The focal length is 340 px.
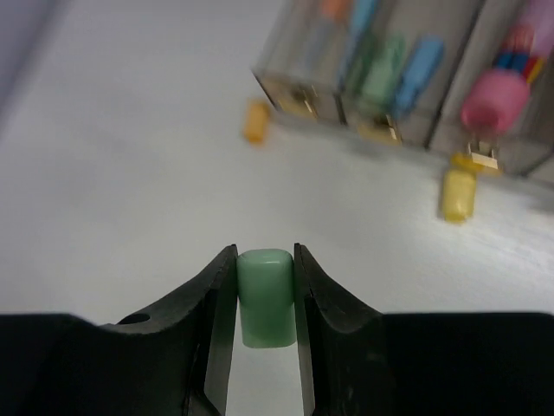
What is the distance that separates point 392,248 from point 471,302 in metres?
0.075

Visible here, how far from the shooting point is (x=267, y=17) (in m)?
0.395

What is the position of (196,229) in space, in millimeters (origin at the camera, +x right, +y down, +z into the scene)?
(-86, 20, 360)

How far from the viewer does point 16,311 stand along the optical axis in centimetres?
40.0

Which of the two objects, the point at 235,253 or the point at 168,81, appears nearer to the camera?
the point at 235,253

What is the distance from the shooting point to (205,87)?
1.300ft

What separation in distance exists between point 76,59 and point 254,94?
276 mm

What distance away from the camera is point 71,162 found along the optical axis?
1.400 ft

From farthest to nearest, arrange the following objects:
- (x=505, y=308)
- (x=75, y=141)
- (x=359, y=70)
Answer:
(x=75, y=141), (x=359, y=70), (x=505, y=308)

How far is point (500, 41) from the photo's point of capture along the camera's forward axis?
30.5 cm

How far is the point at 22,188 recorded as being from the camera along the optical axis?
440 mm

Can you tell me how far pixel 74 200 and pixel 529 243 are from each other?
0.474 m

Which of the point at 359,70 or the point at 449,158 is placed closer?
the point at 449,158

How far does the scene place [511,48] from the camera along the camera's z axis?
0.915 ft

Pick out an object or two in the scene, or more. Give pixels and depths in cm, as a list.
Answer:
- short green cap (266, 295): 13.3 cm

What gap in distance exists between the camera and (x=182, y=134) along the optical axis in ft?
1.282

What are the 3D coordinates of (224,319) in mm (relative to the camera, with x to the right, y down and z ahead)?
(-16, 33, 104)

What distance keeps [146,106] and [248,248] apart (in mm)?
222
